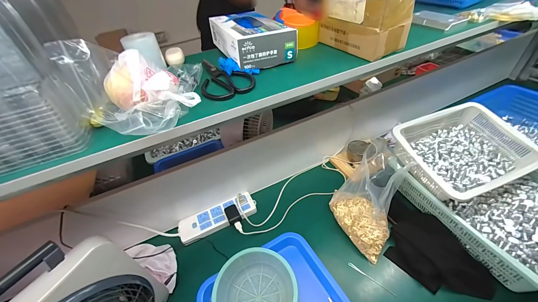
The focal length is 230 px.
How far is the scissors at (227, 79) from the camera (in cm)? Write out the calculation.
Opposite edges: (202, 63), (255, 80)
True size across the line of sight ≈ 11.2 cm
Size in the image = √((255 − 202)² + (80 − 63)²) = 56 px
Depth = focal length × true size ÷ size in the image = 230 × 11.2 ÷ 56 = 46.0 cm
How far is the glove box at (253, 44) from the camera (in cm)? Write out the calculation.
Opposite edges: (212, 40), (297, 40)
True size across the line of sight ≈ 19.2 cm
Size in the image = 297 − 212 = 85 px
Depth = focal length × true size ÷ size in the image = 230 × 19.2 ÷ 85 = 52.0 cm
